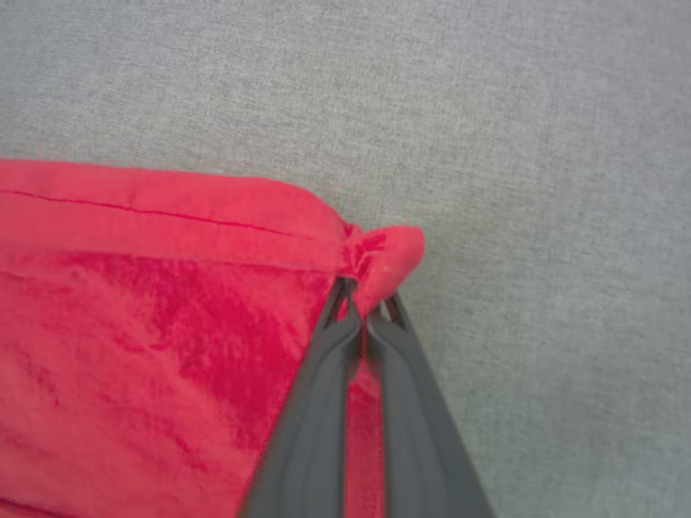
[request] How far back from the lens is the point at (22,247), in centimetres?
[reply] around 16.5 cm
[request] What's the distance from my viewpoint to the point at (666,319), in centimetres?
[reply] around 14.4 cm
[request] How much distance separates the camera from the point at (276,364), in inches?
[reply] around 5.9 in
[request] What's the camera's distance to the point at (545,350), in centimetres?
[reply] around 14.5 cm
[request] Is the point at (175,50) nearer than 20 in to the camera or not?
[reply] yes
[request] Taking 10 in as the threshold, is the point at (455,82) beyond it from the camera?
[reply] no
